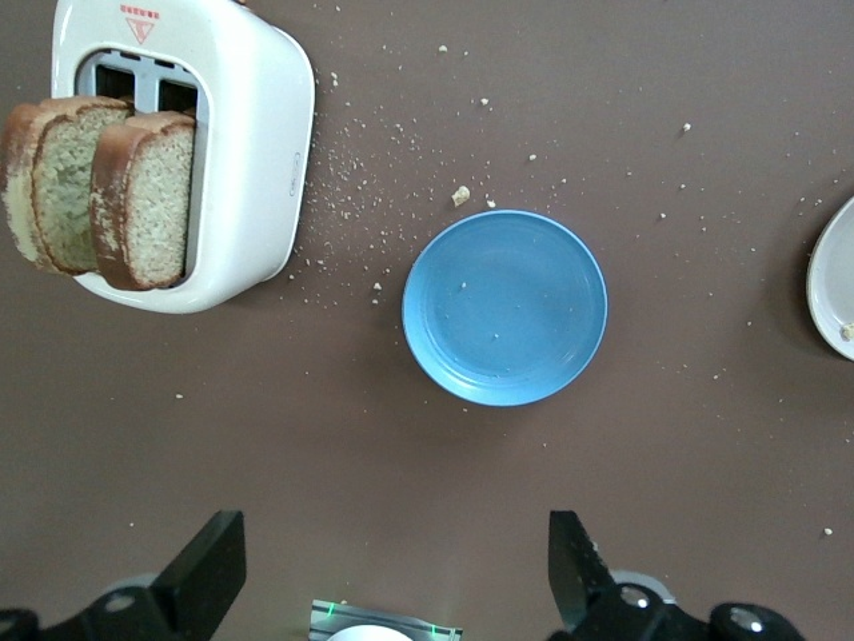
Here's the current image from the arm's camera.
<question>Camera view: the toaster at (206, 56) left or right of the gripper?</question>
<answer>left</answer>
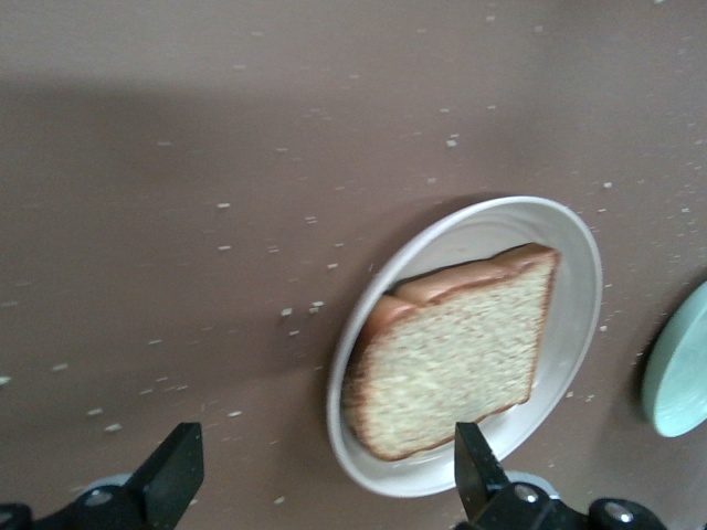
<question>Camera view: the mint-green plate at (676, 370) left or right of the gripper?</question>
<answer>right</answer>
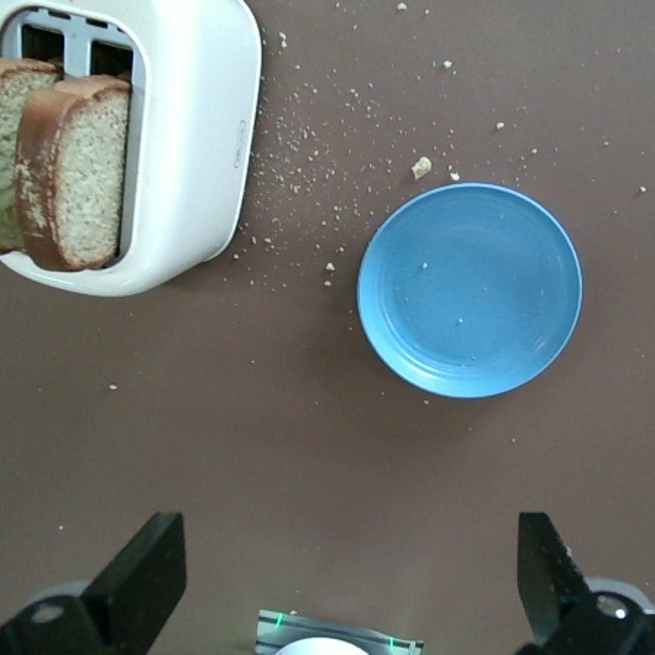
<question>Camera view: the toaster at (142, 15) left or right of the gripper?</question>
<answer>left</answer>
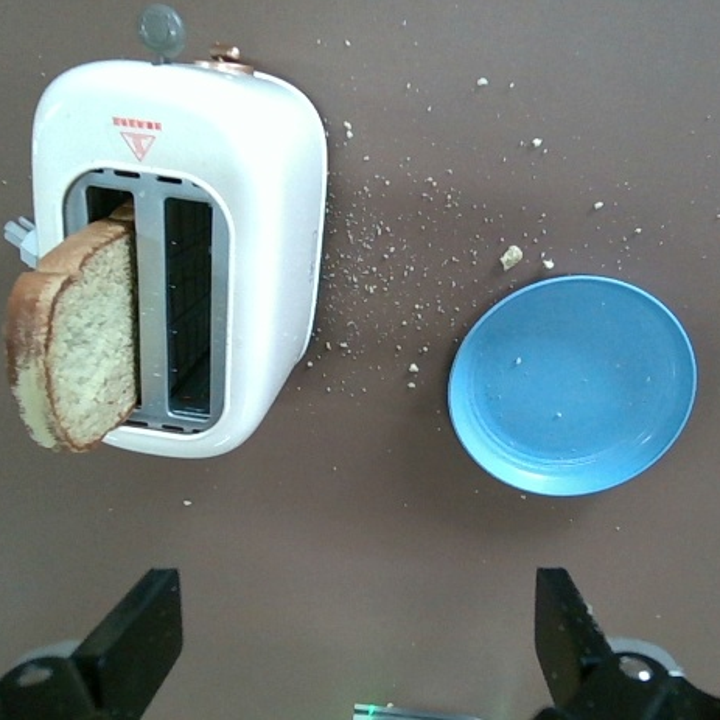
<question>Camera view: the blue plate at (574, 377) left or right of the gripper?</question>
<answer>right</answer>
